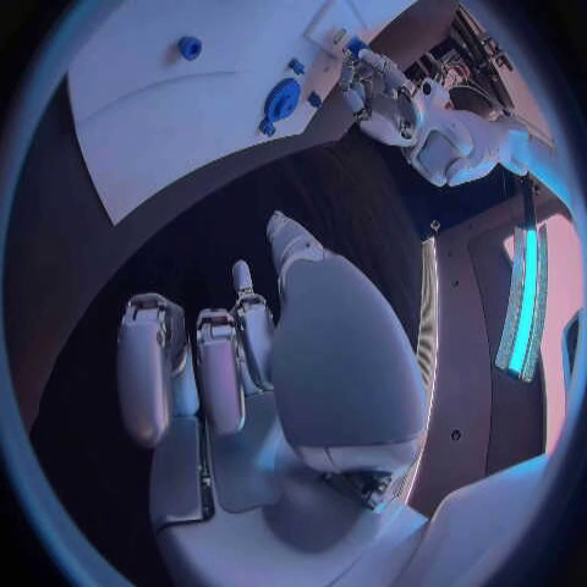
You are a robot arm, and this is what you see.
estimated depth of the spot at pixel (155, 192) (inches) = 5.8
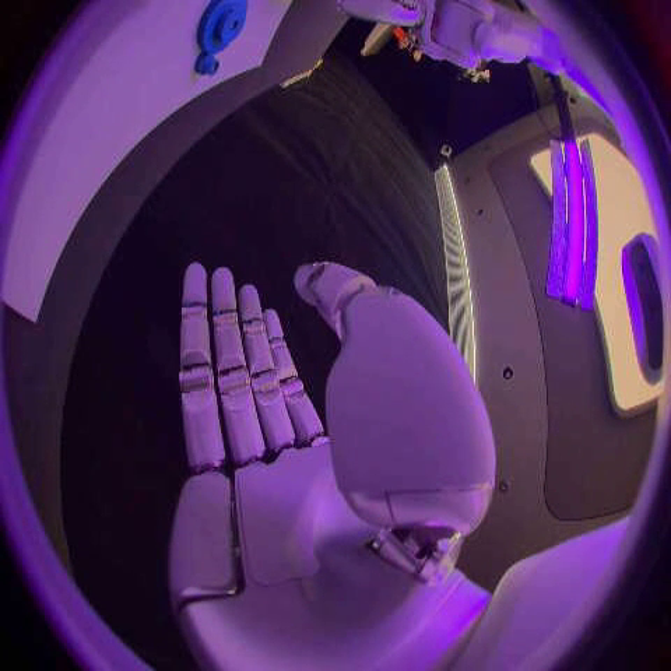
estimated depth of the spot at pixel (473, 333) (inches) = 53.5
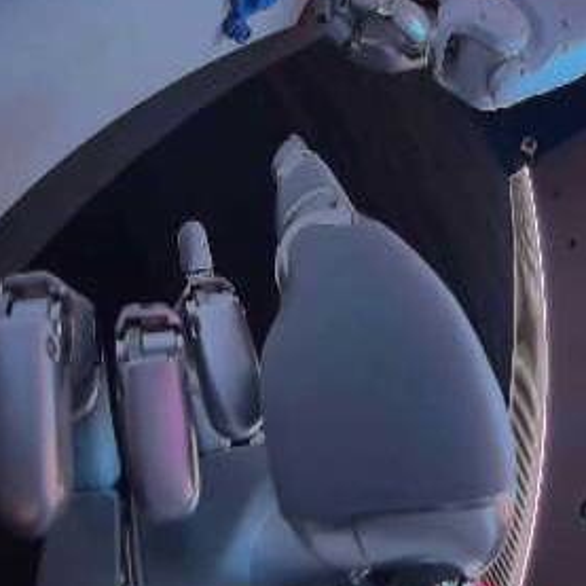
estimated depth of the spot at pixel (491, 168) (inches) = 70.4
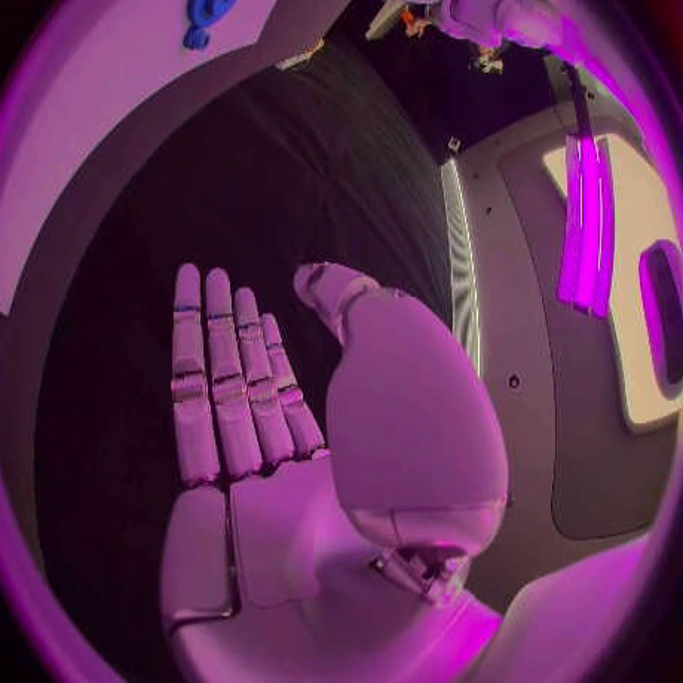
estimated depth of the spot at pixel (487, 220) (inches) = 59.3
